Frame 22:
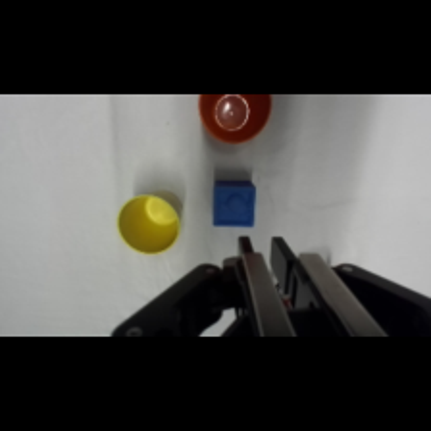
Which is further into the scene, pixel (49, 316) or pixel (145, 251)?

pixel (49, 316)

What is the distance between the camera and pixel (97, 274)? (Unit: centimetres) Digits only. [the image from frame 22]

40.9

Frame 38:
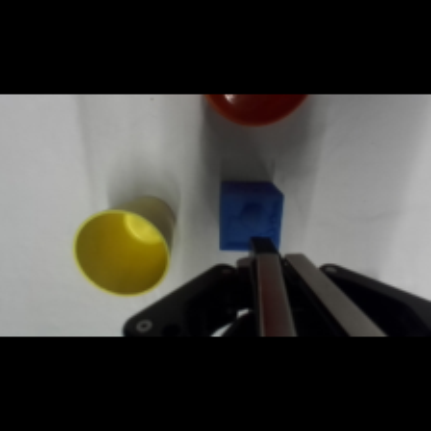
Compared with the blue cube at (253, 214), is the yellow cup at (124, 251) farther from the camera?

yes

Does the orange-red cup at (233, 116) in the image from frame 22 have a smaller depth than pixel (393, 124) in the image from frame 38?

no

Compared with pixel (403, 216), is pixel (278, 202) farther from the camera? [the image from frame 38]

no

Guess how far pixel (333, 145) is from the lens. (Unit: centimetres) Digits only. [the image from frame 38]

24.3

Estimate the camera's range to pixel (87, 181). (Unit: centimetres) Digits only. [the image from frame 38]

25.7

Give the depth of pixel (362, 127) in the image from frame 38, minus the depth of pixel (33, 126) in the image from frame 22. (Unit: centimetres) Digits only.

-10.2

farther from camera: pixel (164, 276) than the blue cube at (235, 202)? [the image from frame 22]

yes

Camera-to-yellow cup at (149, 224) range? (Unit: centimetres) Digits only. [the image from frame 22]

36.5

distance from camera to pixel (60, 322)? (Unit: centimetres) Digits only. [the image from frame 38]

31.9

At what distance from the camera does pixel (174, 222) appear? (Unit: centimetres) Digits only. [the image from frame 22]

37.4

